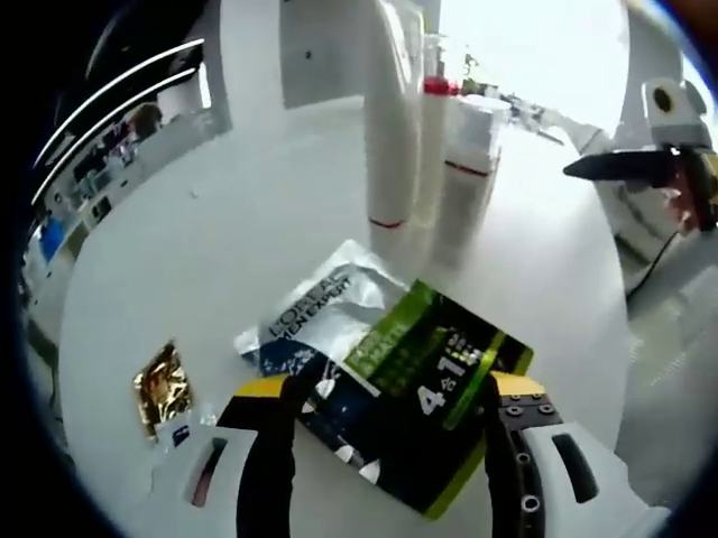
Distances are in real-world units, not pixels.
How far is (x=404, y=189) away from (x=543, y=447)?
0.144 meters

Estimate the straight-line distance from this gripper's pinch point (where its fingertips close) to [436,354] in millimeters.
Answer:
35

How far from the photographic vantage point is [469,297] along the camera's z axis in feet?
0.526

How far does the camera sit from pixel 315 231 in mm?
208

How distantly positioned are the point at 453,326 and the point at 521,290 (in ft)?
0.234

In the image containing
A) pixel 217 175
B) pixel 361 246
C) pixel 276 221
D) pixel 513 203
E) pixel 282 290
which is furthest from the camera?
pixel 217 175

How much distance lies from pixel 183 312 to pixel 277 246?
107 millimetres

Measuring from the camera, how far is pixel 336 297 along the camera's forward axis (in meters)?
0.157

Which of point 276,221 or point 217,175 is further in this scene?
point 217,175

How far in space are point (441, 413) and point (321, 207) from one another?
0.696 ft

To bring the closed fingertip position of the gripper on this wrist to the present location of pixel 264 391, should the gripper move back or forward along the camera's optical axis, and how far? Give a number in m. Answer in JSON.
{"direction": "back", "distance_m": 0.039}

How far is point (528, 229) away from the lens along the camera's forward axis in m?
0.217

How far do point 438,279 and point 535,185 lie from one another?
0.278m

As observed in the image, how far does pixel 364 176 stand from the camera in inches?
11.07

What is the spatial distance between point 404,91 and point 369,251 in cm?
12.2

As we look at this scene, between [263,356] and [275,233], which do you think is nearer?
[263,356]

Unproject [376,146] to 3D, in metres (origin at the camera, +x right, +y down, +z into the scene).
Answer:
(-0.003, -0.071, 0.117)

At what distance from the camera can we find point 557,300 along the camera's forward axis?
0.513 feet

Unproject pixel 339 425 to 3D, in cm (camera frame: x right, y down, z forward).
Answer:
(-2.2, 7.7, 10.4)

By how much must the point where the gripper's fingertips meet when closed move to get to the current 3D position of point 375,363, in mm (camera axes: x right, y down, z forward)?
(-1, -2, 2)

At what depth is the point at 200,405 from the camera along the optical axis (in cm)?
10.2

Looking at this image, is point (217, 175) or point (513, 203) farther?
point (217, 175)

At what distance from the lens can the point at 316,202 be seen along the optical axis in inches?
9.54

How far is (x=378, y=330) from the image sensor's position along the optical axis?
0.141 meters

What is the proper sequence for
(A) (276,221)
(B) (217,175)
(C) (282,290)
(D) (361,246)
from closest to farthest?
1. (C) (282,290)
2. (D) (361,246)
3. (A) (276,221)
4. (B) (217,175)

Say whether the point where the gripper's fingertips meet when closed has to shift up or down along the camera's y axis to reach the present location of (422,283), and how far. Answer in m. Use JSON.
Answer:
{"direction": "up", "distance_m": 0.046}

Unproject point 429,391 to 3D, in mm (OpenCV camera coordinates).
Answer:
(25, 62, 115)
